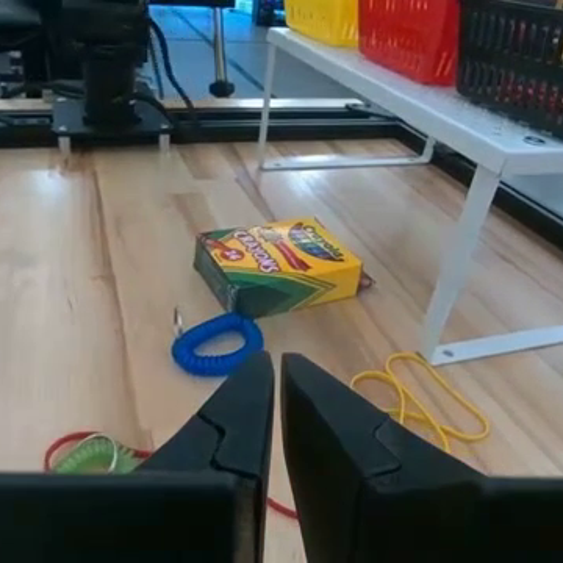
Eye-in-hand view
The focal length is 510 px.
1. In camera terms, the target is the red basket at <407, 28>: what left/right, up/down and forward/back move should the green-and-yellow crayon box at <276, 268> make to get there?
Right by 8.5 cm, up by 15.5 cm, back by 1.0 cm.
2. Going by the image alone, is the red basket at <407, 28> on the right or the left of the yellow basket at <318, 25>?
Right.
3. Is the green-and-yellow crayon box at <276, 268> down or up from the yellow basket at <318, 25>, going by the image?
Down.
